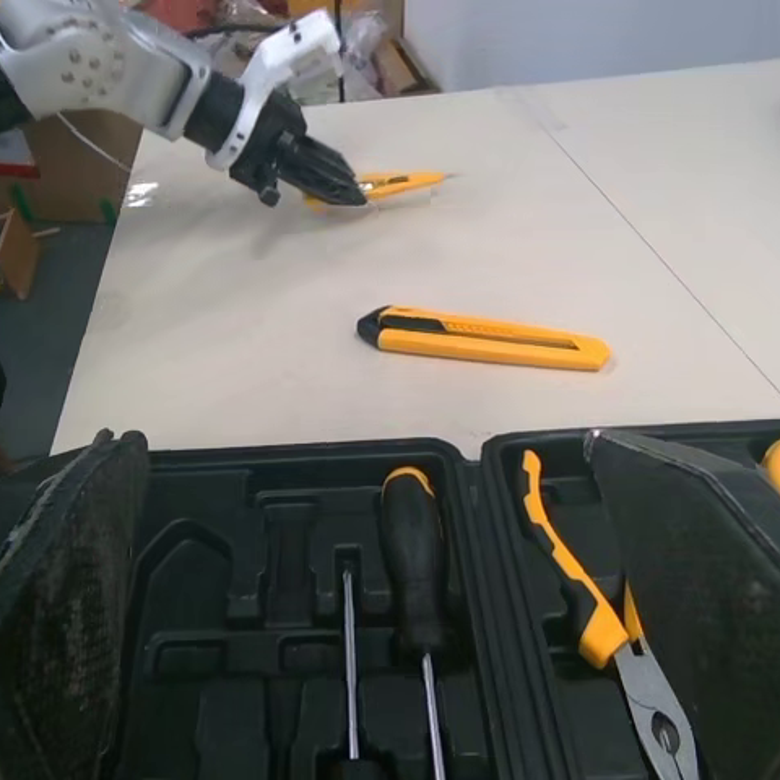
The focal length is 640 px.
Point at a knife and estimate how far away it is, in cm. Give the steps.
Position in the image: (485, 340)
Edges: (358, 324), (609, 356)
Span in pixels = sqrt((609 - 358)^2 + (356 - 324)^2) = 253 px
True span: about 14.7 cm
Distance from the camera = focal length * true span / span in pixels = 640 * 14.7 / 253 = 37.2 cm
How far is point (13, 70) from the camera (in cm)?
34.3
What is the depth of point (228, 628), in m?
0.252
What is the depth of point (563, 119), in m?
0.619
